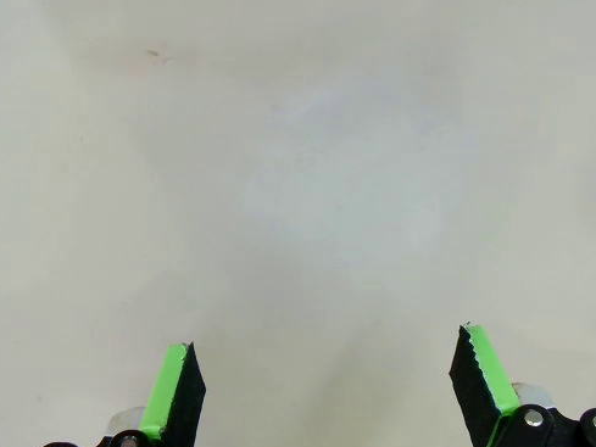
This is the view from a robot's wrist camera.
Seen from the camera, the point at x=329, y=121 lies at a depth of 28.2 centimeters.
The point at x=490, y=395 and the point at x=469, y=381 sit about 1.5 centimeters from each other.
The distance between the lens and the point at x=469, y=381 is 11.6 centimeters.
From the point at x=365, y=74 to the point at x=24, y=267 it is 27.1 centimeters.
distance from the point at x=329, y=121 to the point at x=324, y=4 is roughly 8.9 centimeters
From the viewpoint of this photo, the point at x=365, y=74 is 28.4 centimeters away.
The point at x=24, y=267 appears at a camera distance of 27.1 centimeters.
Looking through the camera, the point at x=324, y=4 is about 28.6 centimeters away.
